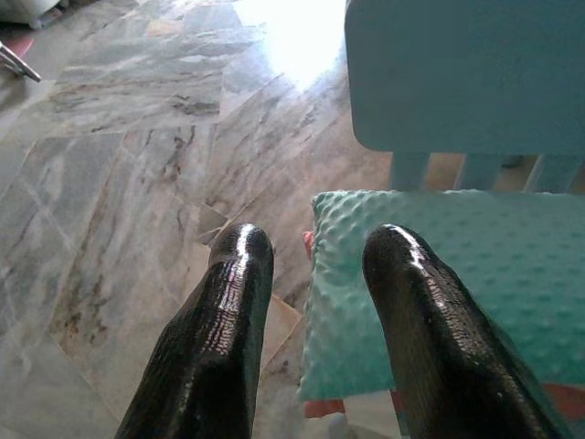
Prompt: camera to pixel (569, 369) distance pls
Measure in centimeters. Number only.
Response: 33.9

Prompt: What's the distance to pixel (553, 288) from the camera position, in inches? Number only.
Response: 13.8

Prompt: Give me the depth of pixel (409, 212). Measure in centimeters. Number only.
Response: 43.8

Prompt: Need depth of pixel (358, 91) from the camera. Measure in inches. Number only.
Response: 17.2

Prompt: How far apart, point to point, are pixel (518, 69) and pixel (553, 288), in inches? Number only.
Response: 9.2

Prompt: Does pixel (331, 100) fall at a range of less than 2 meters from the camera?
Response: yes

